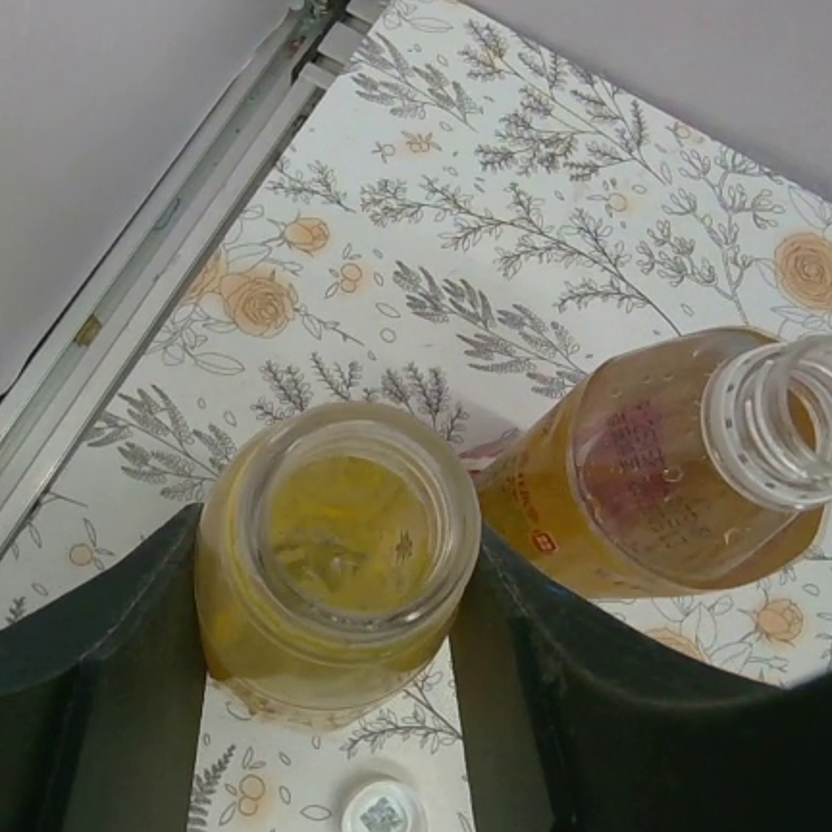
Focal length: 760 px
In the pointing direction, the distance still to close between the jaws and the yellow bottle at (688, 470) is 0.3 in.
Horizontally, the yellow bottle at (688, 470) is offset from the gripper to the right.
